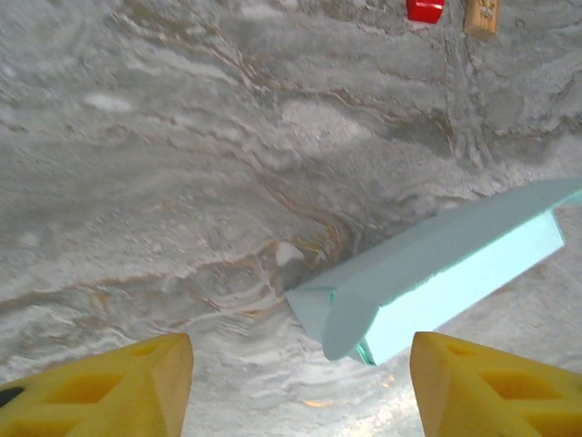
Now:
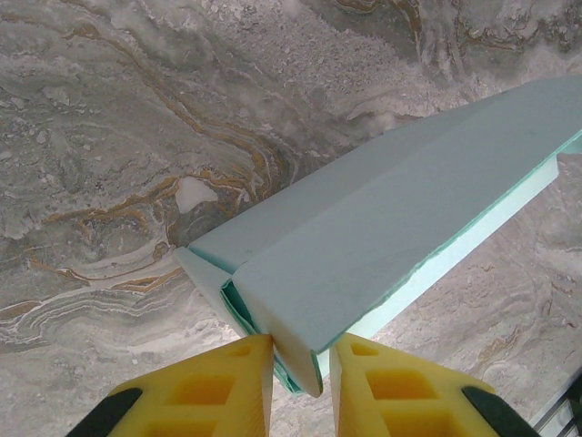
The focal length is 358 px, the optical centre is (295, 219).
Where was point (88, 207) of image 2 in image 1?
[223, 259]
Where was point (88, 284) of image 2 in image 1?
[219, 310]
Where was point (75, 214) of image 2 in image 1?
[215, 264]
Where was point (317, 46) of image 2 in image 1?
[372, 152]
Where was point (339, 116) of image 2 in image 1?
[390, 199]
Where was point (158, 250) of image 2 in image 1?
[263, 291]
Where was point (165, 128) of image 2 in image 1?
[270, 210]
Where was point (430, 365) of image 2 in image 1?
on the gripper
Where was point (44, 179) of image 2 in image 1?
[199, 242]
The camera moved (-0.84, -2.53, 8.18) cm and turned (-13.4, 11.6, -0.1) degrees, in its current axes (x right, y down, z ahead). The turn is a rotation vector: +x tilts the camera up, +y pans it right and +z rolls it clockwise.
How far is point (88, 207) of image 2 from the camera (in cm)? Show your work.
Same point in image 1: (223, 259)
Lens distortion: small
With the camera's turn undone = (223, 259) rotated by (13.4, -11.6, 0.1) degrees = (143, 174)
Disparity in x = 143 − 88 = 55 px
Pixels from centre = 143 − 295 = -152 px
Depth = (focal length × move right − pixels from centre × move ahead) ÷ disparity = (358 × (-0.84) − (-152) × 8.18) ÷ 55 = (-300.72 − (-1243.36)) ÷ 55 = 942.64 ÷ 55 = 17.1 cm
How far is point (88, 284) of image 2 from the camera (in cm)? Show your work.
Same point in image 1: (219, 310)
Lens distortion: small
With the camera's turn undone = (219, 310) rotated by (13.4, -11.6, 0.1) degrees = (142, 227)
Disparity in y = 227 − 284 = -57 px
Pixels from centre = 227 − 219 = 8 px
Depth = (focal length × move down − pixels from centre × move ahead) ÷ disparity = (358 × (-2.53) − 8 × 8.18) ÷ (-57) = (-905.74 − 65.44) ÷ (-57) = -971.18 ÷ (-57) = 17.0 cm
